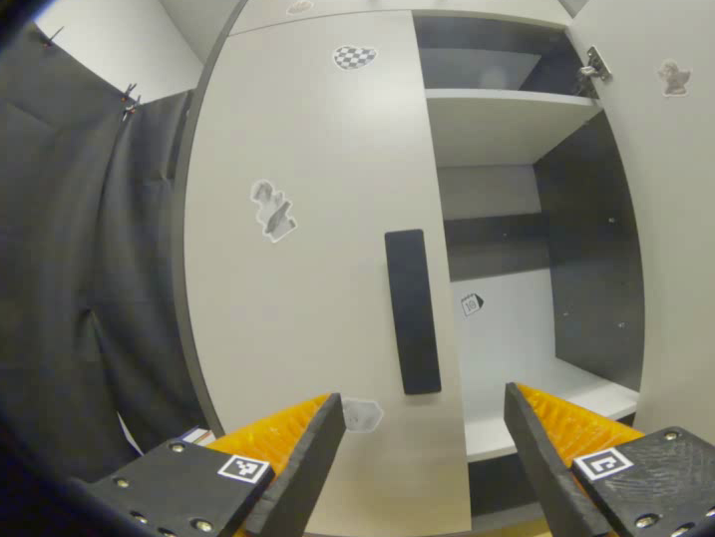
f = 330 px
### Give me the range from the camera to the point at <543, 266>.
23.6 in

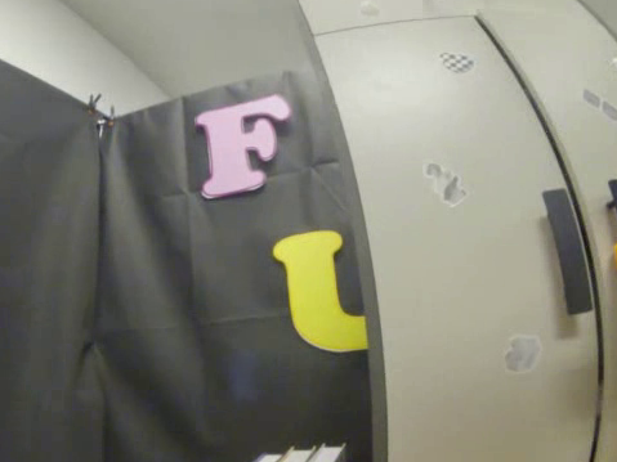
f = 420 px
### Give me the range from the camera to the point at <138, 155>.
47.5 in

